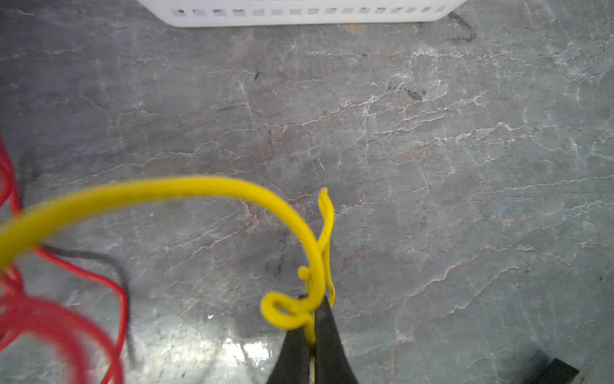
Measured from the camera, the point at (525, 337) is 142 millimetres away.
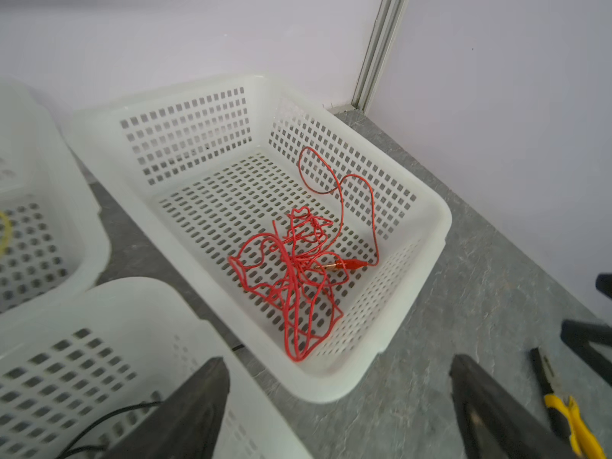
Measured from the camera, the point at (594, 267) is 403 millimetres away.
